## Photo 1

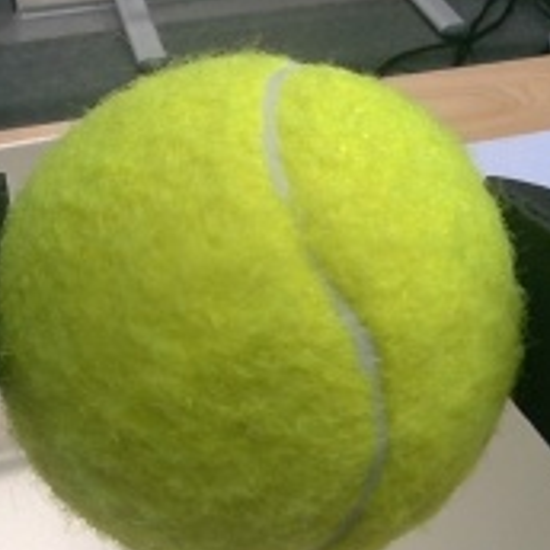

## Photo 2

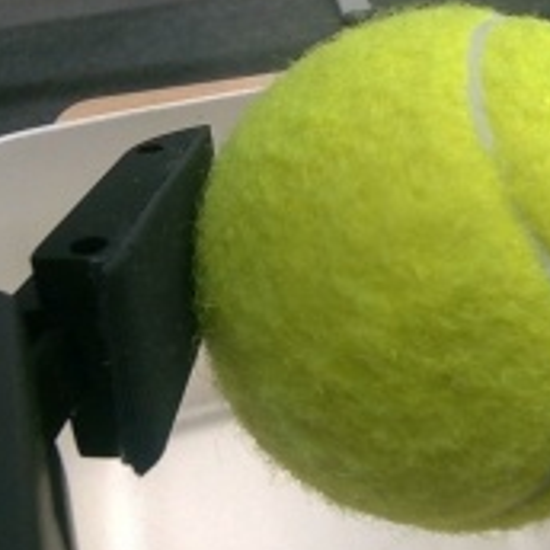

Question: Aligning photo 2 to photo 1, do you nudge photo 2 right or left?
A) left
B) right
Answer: A)

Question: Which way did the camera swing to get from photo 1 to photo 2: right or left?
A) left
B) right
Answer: A)

